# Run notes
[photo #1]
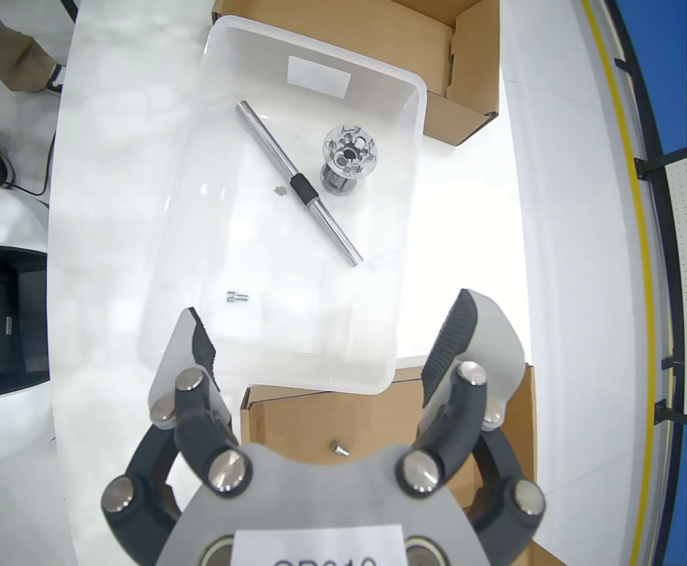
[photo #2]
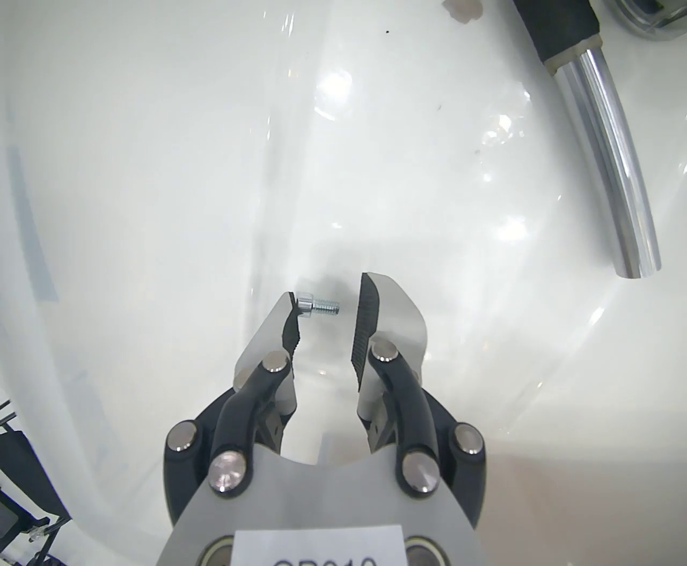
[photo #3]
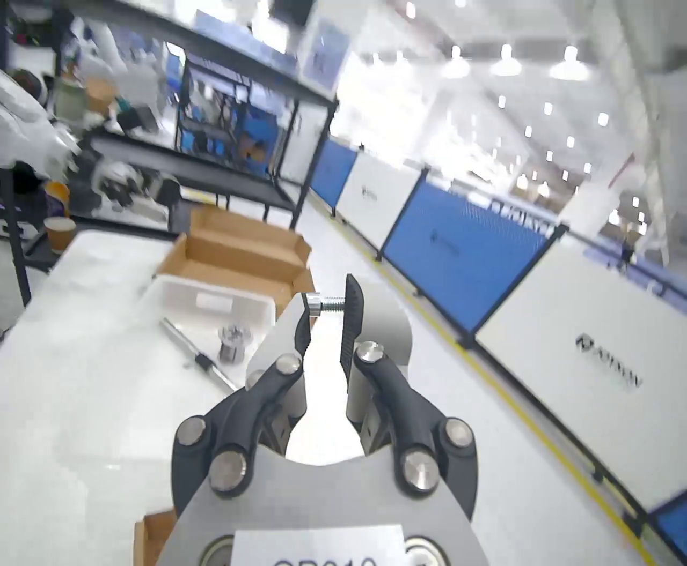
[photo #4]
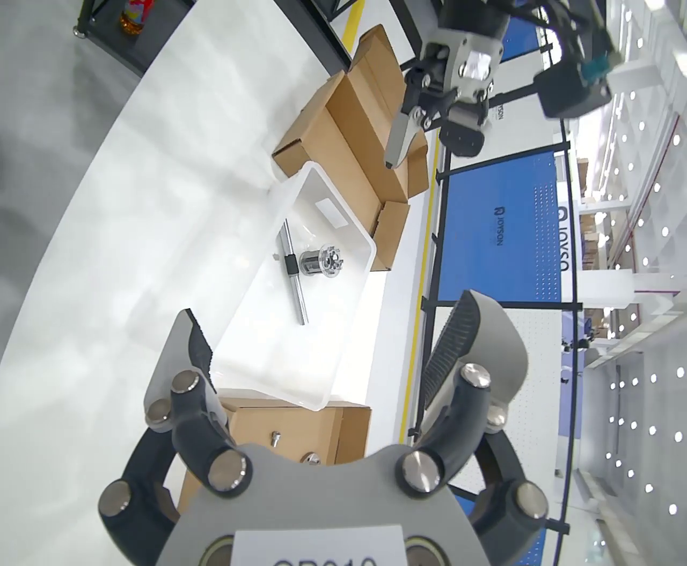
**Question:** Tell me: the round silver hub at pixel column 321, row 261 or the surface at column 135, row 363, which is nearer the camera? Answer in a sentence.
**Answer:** For the round silver hub at pixel column 321, row 261 versus the surface at column 135, row 363, closer to the camera is the surface at column 135, row 363.

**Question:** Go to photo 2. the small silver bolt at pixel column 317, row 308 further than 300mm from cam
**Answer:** no

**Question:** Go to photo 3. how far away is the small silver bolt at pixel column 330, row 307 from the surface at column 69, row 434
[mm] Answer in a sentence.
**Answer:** The Euclidean distance from the surface at column 69, row 434 to the small silver bolt at pixel column 330, row 307 measures 353mm.

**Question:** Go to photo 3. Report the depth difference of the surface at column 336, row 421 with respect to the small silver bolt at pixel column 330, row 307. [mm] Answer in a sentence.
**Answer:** Depth-wise, the surface at column 336, row 421 exceeds the small silver bolt at pixel column 330, row 307 by 280mm.

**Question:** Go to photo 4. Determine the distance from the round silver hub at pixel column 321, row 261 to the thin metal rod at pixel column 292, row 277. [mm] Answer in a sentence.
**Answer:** A string stretched from the round silver hub at pixel column 321, row 261 to the thin metal rod at pixel column 292, row 277 would measure 54mm.

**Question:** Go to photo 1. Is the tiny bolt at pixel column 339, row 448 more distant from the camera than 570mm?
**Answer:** no

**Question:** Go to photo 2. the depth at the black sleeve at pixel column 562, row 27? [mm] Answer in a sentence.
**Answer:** The scene depth at the black sleeve at pixel column 562, row 27 is 67mm.

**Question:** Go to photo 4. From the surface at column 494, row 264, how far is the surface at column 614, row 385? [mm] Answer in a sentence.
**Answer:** Measured in 3D, the distance from the surface at column 494, row 264 to the surface at column 614, row 385 is 3630mm.

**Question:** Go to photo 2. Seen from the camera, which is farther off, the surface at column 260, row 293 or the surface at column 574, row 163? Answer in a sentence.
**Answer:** Seen from the camera, of the surface at column 260, row 293 and the surface at column 574, row 163 the further one is the surface at column 260, row 293.

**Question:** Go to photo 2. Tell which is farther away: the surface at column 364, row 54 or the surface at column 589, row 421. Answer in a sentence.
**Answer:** Checking the surface at column 364, row 54 against the surface at column 589, row 421, the farther from the camera turns out to be the surface at column 589, row 421.

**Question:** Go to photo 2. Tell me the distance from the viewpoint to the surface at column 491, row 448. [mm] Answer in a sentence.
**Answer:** From the lens, the surface at column 491, row 448 is about 157mm away.

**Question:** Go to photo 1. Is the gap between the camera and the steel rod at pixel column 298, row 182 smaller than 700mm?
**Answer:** yes

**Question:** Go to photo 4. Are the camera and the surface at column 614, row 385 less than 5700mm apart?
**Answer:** yes

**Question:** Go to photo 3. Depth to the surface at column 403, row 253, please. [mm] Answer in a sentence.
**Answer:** Looking through the camera, the surface at column 403, row 253 is about 2428mm away.

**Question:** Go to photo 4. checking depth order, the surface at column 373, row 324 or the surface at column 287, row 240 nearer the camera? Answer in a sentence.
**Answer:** Of the surface at column 373, row 324 and the surface at column 287, row 240, the one in front from the camera's view is the surface at column 287, row 240.

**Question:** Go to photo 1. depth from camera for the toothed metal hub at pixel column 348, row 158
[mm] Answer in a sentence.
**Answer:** Seen from the camera, the toothed metal hub at pixel column 348, row 158 lies at a depth of 263mm.

